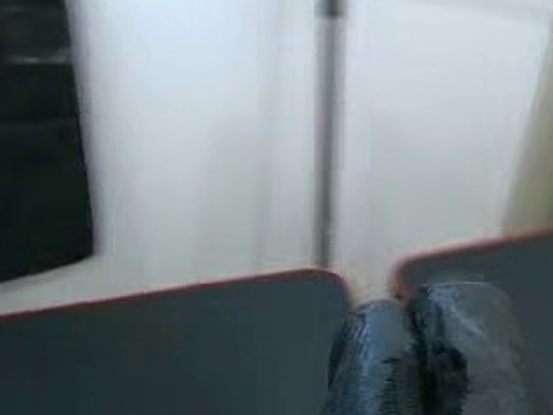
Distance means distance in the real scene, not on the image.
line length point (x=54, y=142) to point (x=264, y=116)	10.1 inches
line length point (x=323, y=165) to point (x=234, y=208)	6.8 inches
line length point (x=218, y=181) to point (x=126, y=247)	5.6 inches
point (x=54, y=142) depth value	31.2 inches
